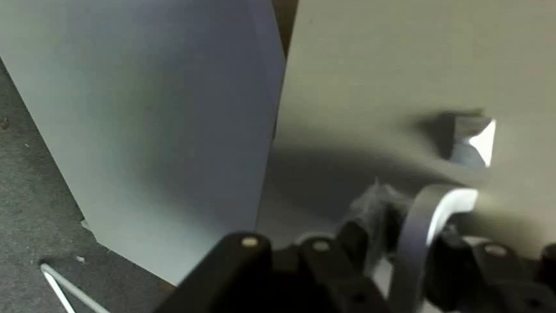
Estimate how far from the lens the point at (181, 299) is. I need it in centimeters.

Close to 10.1 cm.

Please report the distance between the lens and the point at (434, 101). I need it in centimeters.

Roughly 15.5 cm.

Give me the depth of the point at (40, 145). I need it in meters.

1.064 m.

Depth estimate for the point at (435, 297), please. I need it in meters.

About 0.128 m from the camera.

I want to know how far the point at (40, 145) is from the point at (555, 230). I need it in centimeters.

I get 110.8 cm.

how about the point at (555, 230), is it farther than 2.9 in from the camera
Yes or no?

yes

